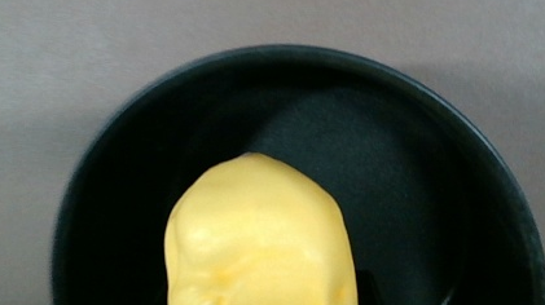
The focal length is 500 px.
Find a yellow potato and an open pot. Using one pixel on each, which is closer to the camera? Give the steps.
Yellow potato: pixel (263, 284), depth ≈ 12.4 cm
Open pot: pixel (431, 175), depth ≈ 22.8 cm
Depths: 12.4 < 22.8
Closer: yellow potato
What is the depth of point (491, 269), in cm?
20.6
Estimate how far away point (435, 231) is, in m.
0.23
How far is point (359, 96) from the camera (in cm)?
23.0
